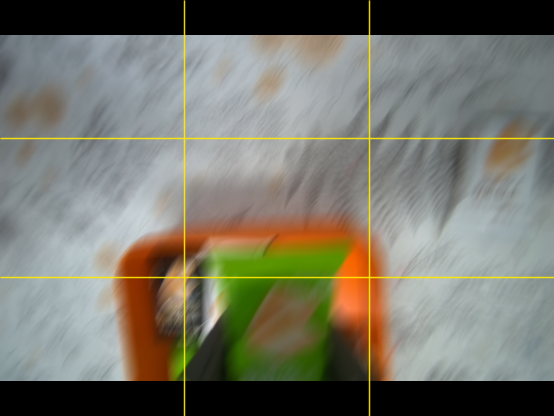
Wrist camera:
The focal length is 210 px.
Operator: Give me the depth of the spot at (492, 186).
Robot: 0.147 metres
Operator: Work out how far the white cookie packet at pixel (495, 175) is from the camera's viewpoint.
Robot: 0.145 metres
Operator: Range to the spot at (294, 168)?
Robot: 0.181 metres
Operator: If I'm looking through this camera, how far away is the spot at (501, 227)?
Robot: 0.153 metres
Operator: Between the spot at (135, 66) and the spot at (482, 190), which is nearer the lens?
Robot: the spot at (482, 190)
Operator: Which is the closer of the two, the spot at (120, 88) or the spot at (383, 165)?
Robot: the spot at (383, 165)
